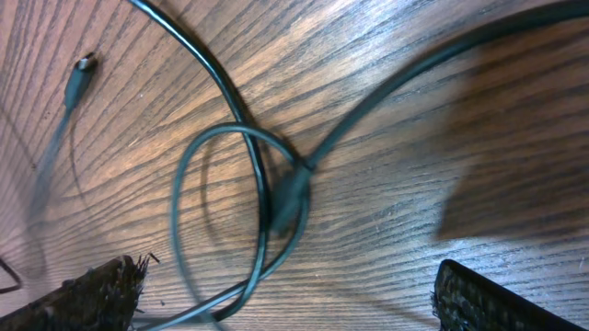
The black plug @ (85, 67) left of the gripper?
Yes.
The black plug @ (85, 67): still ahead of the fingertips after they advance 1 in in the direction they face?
Yes.
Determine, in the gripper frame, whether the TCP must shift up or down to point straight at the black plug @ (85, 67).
Up.
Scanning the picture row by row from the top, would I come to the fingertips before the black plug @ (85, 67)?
No.
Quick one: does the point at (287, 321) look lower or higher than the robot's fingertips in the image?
Lower.
